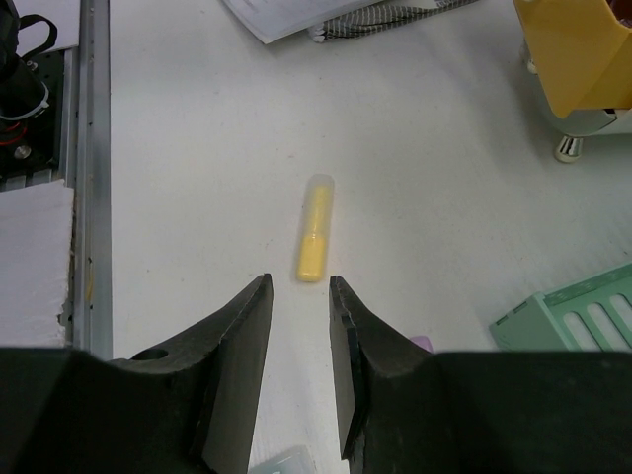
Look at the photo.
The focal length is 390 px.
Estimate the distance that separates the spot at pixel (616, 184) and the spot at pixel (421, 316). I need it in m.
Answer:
around 0.255 metres
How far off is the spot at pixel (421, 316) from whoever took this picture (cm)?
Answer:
around 34.5 centimetres
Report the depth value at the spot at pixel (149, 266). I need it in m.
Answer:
around 0.381 metres
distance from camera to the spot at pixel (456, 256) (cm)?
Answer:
around 36.9 centimetres
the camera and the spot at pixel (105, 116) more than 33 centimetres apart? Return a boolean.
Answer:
true
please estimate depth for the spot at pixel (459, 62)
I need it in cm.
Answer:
around 48.3 centimetres
